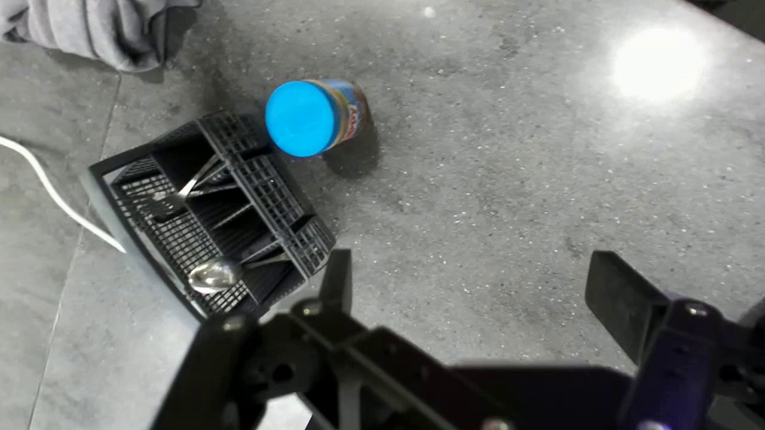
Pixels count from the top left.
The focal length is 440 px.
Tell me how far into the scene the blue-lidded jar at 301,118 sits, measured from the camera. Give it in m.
The distance between the lens and the blue-lidded jar at 301,118 is 0.421 m.

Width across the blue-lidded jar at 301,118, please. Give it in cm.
The width of the blue-lidded jar at 301,118 is 7.0 cm.

